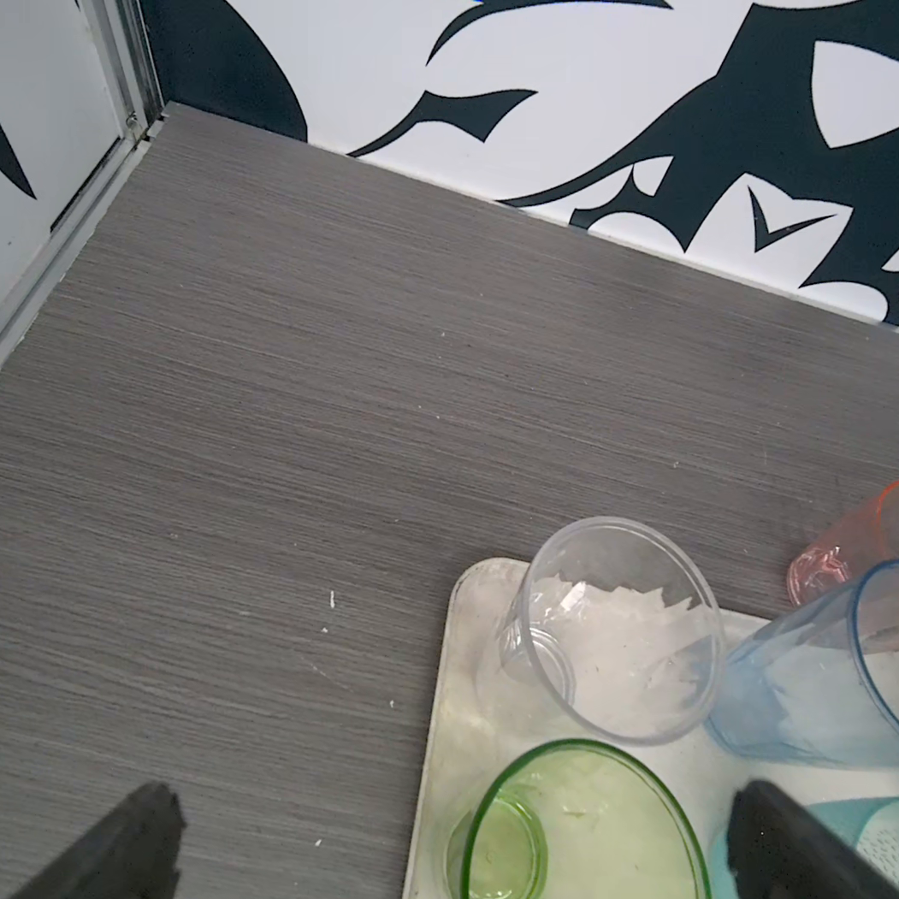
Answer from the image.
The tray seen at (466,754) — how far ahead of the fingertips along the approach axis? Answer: 15.9 centimeters.
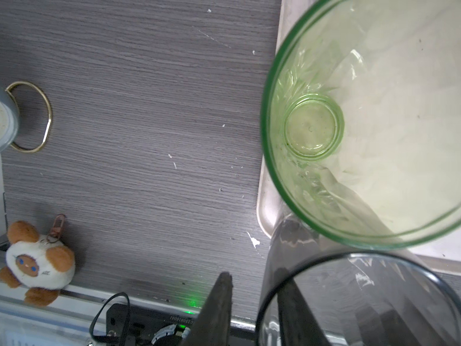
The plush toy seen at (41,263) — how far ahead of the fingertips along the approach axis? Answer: 9.1 centimeters.
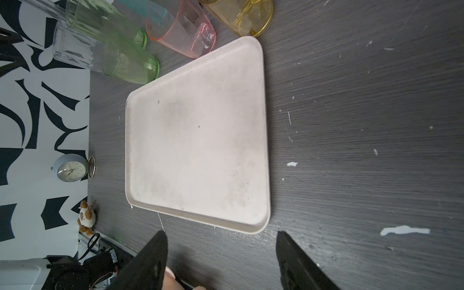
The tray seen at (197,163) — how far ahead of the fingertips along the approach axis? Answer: 19.2 centimeters.
